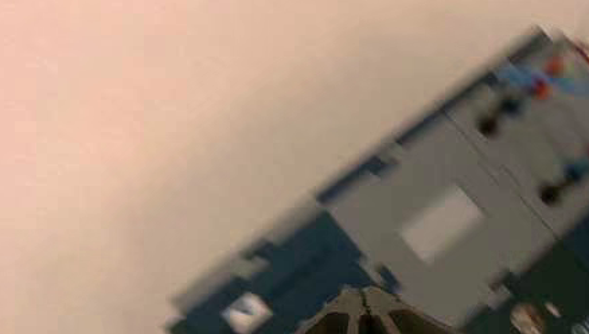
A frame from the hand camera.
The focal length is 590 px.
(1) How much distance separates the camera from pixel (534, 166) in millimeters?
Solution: 353 mm
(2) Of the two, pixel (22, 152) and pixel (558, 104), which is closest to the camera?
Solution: pixel (558, 104)
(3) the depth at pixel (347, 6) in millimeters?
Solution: 492 mm
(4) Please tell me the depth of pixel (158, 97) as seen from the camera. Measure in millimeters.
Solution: 450 mm
